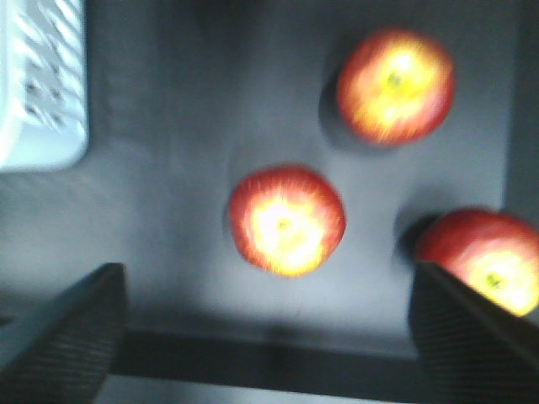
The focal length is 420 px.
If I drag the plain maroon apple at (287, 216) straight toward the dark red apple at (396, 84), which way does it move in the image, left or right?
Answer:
right
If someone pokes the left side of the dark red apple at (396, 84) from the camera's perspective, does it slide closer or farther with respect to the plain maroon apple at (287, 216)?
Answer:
farther
